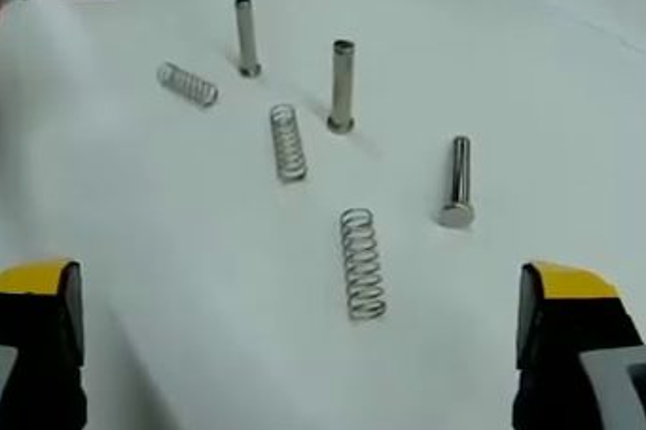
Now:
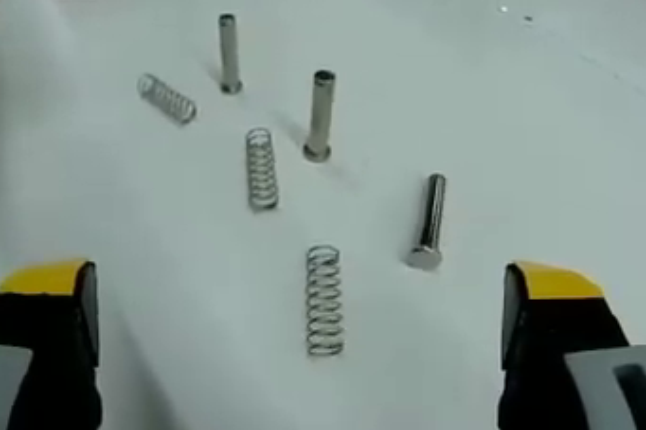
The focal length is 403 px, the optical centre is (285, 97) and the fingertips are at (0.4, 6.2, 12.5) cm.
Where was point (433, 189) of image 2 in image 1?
[459, 151]
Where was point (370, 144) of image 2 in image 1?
[392, 114]
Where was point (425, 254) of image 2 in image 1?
[457, 211]
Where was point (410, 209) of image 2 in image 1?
[437, 171]
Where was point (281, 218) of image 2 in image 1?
[309, 189]
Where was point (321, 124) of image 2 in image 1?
[342, 94]
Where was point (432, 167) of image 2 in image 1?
[455, 131]
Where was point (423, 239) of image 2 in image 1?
[454, 197]
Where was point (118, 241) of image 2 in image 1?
[145, 227]
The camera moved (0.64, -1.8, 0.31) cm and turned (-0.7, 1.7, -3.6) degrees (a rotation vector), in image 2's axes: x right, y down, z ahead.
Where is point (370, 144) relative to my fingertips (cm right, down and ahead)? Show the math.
In image 1: (392, 114)
Lens distortion: small
Without the rotation = (392, 114) rotated by (0.7, -1.7, 3.6) degrees = (378, 115)
Disparity in y = 115 − 144 = -29 px
Pixels from centre = 115 − 97 = 18 px
Depth = (focal length × move down − pixels from centre × move ahead) ÷ disparity = (403 × (-1.8) − 18 × 0.31) ÷ (-29) = (-725.4 − 5.58) ÷ (-29) = -730.98 ÷ (-29) = 25.2 cm
Right of the camera ≈ 5.4 cm
Down from the camera ≈ 3.1 cm
Offset = (right, down, depth) − fingertips = (5.4, 3.1, 25.2) − (0.4, 6.2, 12.5) = (5.0, -3.1, 12.7) cm
Would closing now pinch that exact spot? no
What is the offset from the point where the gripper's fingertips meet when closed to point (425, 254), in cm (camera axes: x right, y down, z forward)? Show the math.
In image 1: (457, 211)
Lens distortion: too large to triangulate
Depth ≈ 18.1 cm
Right of the camera ≈ 6.9 cm
Down from the camera ≈ 7.9 cm
Offset = (right, down, depth) − fingertips = (6.9, 7.9, 18.1) − (0.4, 6.2, 12.5) = (6.5, 1.7, 5.6) cm
Would closing now pinch that exact spot? no
